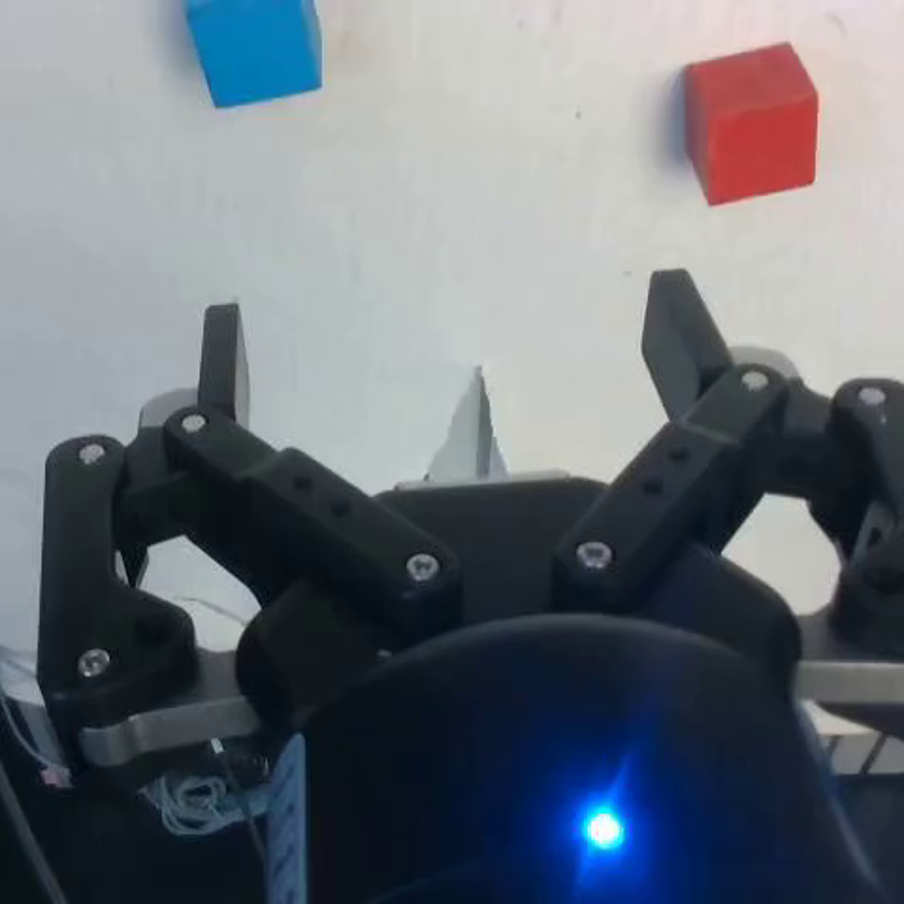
To turn away from the red cube at (750, 102), should the wrist camera pan right or left?
Left.

Was the camera aimed too far right to have the red cube at (750, 102) centred?
No.

